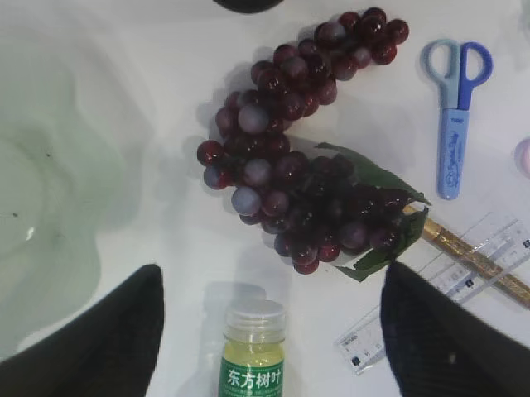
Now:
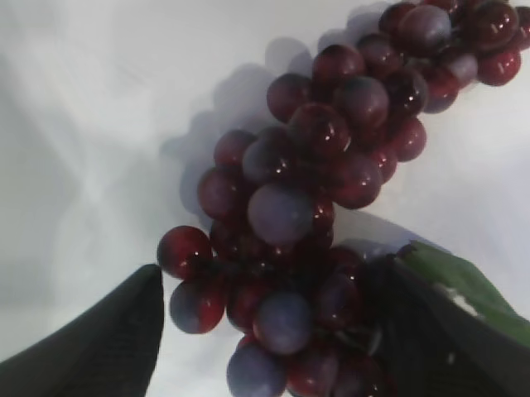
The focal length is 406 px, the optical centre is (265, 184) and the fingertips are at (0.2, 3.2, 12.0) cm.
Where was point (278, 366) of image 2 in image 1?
[256, 193]
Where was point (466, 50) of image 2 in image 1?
[361, 45]
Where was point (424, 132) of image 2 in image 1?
[335, 88]
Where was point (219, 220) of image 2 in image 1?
[227, 134]
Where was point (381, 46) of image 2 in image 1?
[310, 45]
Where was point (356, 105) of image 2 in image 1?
[290, 70]
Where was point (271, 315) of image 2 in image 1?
[250, 166]
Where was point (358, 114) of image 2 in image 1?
[291, 74]
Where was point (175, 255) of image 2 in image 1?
[205, 154]
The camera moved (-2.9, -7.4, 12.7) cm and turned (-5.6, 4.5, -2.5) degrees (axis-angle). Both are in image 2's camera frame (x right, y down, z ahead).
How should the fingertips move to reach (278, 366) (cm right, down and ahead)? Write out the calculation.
Same point in image 1: (256, 193)
Lens distortion: small
Corrected for the turn = (256, 193) rotated by (5.6, -4.5, 2.5) degrees = (224, 152)
Disparity in y = 152 - 366 = -214 px
Pixels from centre = 152 - 184 = -32 px
Depth = (focal length × move down - pixels from centre × move ahead) / disparity = (406 × (-7.4) - (-32) × 12.7) / (-214) = (-3004.4 - (-406.4)) / (-214) = -2598 / (-214) = 12.1 cm
Right of the camera = (x - centre x) × depth / focal length = (278 - 265) × 12.1 / 406 = 0.4 cm
Down from the camera = (y - centre y) × depth / focal length = (366 - 184) × 12.1 / 406 = 5.4 cm
From the fingertips = (right, down, depth) - fingertips = (0.4, 5.4, 12.1) - (0.2, 3.2, 12.0) = (0.2, 2.2, 0.1) cm
Between the fingers? no
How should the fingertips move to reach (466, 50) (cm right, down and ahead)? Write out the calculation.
Same point in image 1: (361, 45)
Lens distortion: small
Corrected for the turn = (361, 45) rotated by (5.6, -4.5, 2.5) degrees = (338, 5)
Disparity in x = 338 - 466 = -128 px
Pixels from centre = 338 - 265 = 73 px
Depth = (focal length × move right - pixels from centre × move ahead) / disparity = (406 × (-2.9) - 73 × 12.7) / (-128) = (-1177.4 - 927.1) / (-128) = -2104.5 / (-128) = 16.4 cm
Right of the camera = (x - centre x) × depth / focal length = (466 - 265) × 16.4 / 406 = 8.1 cm
Down from the camera = (y - centre y) × depth / focal length = (50 - 184) × 16.4 / 406 = -5.4 cm
From the fingertips = (right, down, depth) - fingertips = (8.1, -5.4, 16.4) - (0.2, 3.2, 12.0) = (7.9, -8.6, 4.4) cm
Between the fingers? no
